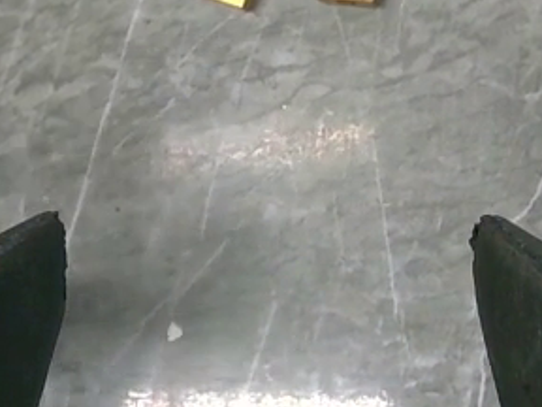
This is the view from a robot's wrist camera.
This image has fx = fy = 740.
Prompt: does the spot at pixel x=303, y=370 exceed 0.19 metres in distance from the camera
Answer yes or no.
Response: Yes

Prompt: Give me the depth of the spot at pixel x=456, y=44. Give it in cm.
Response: Estimated at 33.9 centimetres.

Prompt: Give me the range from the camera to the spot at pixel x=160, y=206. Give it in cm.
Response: 39.5 centimetres, roughly.

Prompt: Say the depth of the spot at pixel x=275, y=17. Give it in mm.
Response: 373 millimetres or so.

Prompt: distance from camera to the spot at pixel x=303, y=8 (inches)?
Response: Its depth is about 14.5 inches.

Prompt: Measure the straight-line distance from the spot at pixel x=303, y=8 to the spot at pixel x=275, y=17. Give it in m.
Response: That's roughly 0.016 metres.

